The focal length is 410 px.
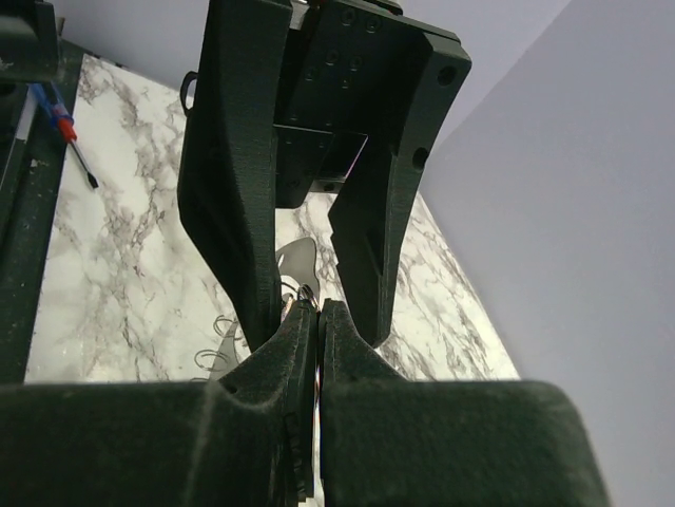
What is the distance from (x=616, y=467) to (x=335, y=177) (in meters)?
0.67

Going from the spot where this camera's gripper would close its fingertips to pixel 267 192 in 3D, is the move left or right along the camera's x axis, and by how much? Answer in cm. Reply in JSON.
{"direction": "left", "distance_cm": 1.9}

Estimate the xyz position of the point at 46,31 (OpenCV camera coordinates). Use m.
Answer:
(-0.242, -0.185, 0.336)

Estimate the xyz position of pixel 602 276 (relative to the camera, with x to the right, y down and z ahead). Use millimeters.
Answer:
(423, 32, 661)

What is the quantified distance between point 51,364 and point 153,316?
0.09m

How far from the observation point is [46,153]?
433 millimetres

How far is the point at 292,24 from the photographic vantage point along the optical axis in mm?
140

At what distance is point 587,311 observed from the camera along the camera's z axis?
66.9 cm

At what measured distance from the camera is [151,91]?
0.60 meters

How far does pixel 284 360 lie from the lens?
8.9 centimetres

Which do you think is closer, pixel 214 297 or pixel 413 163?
pixel 413 163

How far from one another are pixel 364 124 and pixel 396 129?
0.063ft

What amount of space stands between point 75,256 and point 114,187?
0.11 m

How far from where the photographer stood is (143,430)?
0.03 m

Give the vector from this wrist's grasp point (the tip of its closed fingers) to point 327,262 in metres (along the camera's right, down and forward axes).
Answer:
(-0.013, -0.011, 0.451)

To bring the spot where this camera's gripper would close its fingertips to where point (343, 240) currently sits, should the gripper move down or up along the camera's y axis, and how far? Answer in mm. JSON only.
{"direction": "up", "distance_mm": 27}

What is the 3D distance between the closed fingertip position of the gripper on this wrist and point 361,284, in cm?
3.7

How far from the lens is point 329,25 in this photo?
13.8 centimetres

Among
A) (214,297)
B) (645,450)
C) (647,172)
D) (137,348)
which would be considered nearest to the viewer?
(137,348)

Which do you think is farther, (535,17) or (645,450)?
(535,17)

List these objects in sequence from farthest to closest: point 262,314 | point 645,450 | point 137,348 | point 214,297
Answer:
point 645,450 → point 214,297 → point 137,348 → point 262,314

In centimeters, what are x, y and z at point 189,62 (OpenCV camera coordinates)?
(-24.9, -31.8, 67.3)

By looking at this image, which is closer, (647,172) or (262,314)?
(262,314)

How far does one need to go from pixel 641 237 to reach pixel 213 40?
2.333 feet

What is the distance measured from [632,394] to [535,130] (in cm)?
49.0

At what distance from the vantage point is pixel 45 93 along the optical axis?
457 mm

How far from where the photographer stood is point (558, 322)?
27.70 inches
